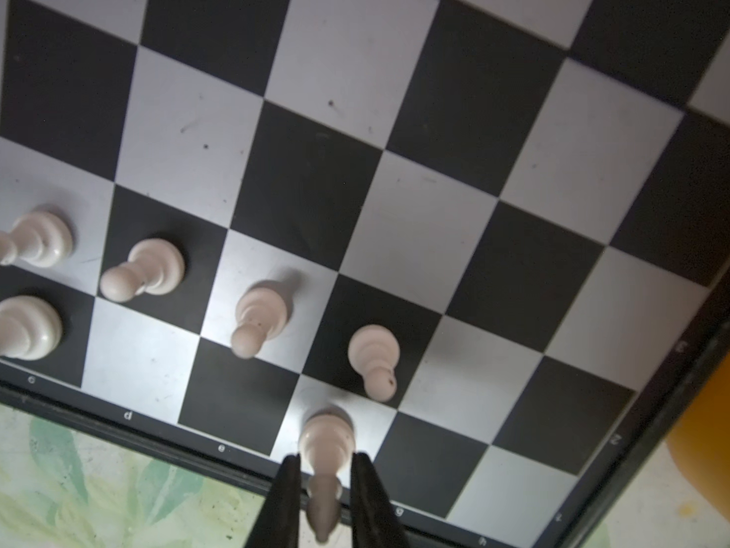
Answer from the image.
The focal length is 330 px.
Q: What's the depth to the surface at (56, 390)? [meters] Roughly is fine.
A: 0.10
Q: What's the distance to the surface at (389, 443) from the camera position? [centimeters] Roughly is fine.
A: 12
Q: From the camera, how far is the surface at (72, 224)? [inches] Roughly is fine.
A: 4
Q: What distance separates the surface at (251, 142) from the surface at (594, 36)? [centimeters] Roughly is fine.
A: 9
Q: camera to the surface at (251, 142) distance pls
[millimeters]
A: 91
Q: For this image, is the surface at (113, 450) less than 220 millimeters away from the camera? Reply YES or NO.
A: YES.
